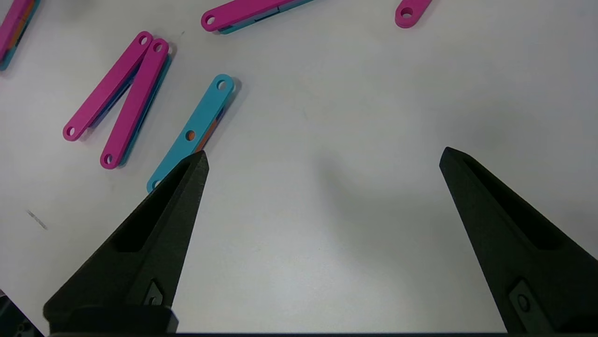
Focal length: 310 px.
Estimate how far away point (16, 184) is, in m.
0.311
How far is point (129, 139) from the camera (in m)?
0.277
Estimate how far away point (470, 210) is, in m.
0.101
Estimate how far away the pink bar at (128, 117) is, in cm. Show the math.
Real size ≈ 12.8 cm
Edges: (106, 168), (162, 40)
Size in pixels = √((162 − 106)² + (168 − 40)²) = 140 px
Distance = focal length × real size / size in pixels = 310 × 12.8 / 140 = 28.3 cm
